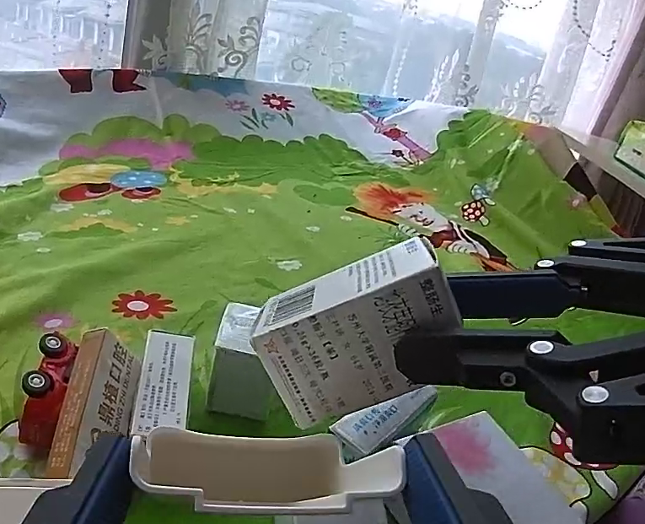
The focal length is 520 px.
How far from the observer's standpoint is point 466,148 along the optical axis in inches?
25.88

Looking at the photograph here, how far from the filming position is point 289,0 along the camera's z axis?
0.651 meters

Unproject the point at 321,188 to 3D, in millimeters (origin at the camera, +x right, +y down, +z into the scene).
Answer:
(0, -80, 563)

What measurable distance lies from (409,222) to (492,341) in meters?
0.399

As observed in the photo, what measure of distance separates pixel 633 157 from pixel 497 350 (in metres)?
0.756

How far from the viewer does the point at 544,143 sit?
606mm

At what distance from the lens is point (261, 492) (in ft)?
0.351

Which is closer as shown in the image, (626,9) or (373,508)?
(373,508)

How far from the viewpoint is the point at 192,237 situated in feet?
1.336

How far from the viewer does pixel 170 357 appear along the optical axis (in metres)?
0.242

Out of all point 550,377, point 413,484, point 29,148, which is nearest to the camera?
point 413,484

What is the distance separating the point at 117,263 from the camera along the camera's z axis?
351 mm

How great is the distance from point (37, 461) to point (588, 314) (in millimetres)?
481

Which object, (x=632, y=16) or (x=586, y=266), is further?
(x=632, y=16)

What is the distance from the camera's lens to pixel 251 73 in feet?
2.241

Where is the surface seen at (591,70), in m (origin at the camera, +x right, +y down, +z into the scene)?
(0.578, -0.411, 0.949)

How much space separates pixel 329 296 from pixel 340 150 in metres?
0.504

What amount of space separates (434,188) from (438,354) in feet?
1.657

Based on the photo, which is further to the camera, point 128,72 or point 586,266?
point 128,72

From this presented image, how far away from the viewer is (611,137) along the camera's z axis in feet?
3.232

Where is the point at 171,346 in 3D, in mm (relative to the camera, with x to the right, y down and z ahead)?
(-75, 42, 249)

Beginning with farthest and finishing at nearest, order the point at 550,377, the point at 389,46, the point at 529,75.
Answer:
the point at 529,75
the point at 389,46
the point at 550,377

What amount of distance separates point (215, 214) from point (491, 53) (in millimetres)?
622
